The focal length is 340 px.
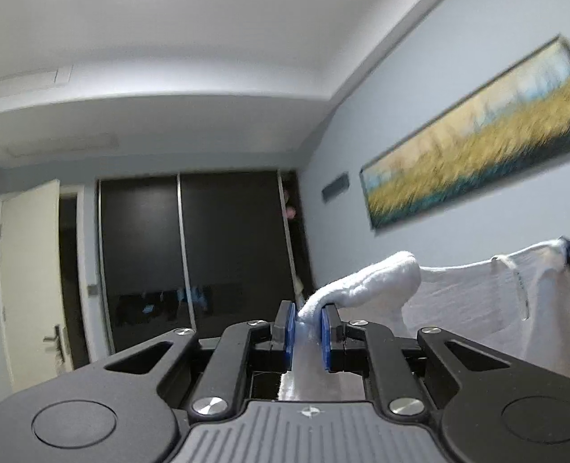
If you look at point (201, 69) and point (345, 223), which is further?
point (345, 223)

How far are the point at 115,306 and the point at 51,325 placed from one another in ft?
1.761

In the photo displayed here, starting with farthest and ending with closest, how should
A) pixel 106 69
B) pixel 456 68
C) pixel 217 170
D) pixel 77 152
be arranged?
pixel 217 170
pixel 77 152
pixel 106 69
pixel 456 68

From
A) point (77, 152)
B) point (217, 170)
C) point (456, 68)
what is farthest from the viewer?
point (217, 170)

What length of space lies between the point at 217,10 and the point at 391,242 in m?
1.636

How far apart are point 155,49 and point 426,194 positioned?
1.754 meters

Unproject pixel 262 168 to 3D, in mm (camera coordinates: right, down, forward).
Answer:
(-194, -544, 2861)

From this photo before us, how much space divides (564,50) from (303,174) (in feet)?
7.556

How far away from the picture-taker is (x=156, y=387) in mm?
67

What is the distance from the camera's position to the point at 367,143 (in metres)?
1.943

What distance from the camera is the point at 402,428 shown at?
0.179ft

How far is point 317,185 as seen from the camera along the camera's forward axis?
2621 millimetres

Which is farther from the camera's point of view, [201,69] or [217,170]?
[217,170]

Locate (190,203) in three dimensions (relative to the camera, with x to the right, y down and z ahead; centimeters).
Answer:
(-75.5, -22.1, 259.8)

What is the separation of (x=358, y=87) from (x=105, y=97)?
1.571 metres

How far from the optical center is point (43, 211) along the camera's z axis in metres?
1.952

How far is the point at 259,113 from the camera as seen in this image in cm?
223.6

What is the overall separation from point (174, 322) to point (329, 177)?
61.74 inches

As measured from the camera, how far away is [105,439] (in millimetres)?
48

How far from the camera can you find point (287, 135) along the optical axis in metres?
2.618

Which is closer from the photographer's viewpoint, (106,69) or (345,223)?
(106,69)

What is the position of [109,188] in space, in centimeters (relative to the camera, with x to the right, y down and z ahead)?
(-139.1, -33.8, 239.3)

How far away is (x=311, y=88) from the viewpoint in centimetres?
212.6
